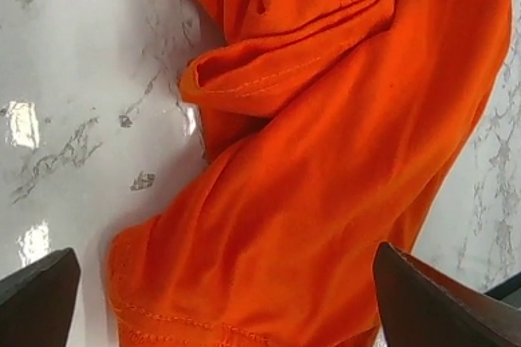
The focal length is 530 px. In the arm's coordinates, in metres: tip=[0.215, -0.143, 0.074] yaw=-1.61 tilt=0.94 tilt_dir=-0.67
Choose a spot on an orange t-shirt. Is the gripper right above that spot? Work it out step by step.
Orange t-shirt: at (328, 135)
Going straight down, the gripper lands at: (113, 217)
Gap right in the image ≈ 0.084 m
Gap up in the image ≈ 0.029 m
Image right, in the arm's axes = (cos(yaw), sin(yaw)) = (cos(-1.61), sin(-1.61)) = (-0.039, -0.999)
Image up, in the arm's axes = (-sin(yaw), cos(yaw)) = (0.999, -0.039)
Move = gap right × image right + gap up × image up = 0.084 × (-0.039, -0.999) + 0.029 × (0.999, -0.039) = (0.026, -0.085) m
Target = tip + move = (0.215, -0.143) + (0.026, -0.085) = (0.241, -0.228) m
Length of the move = √(0.026² + (-0.085)²) = 0.089 m
Lined up (within 0.02 m)? 0.089 ≥ 0.02, so no
